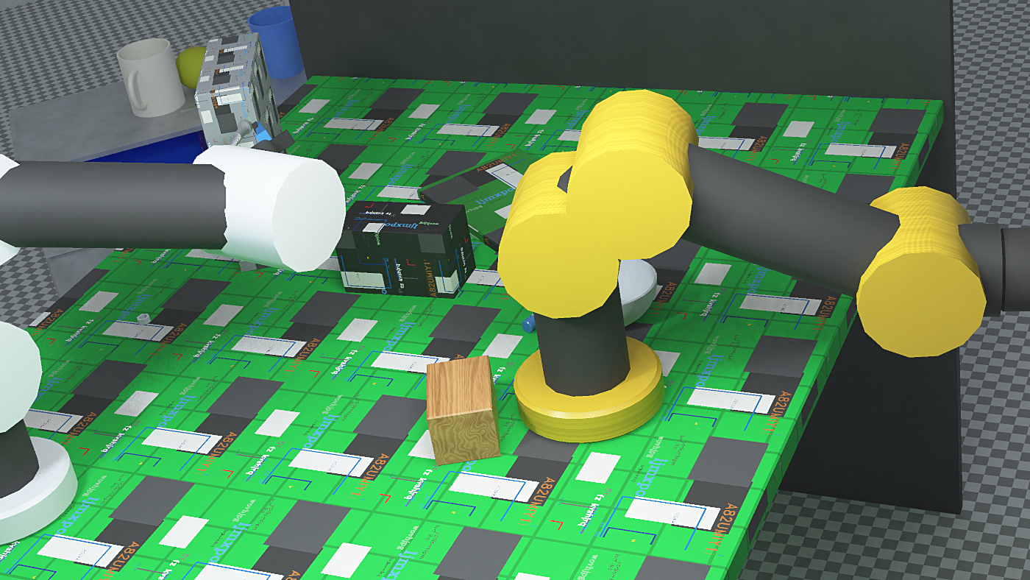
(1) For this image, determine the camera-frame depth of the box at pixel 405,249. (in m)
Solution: ~1.81 m
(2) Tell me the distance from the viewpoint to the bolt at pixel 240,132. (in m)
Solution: ~1.80 m
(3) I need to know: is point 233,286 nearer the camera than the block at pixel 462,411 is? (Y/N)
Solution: N
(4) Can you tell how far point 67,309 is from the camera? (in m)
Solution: ~1.94 m
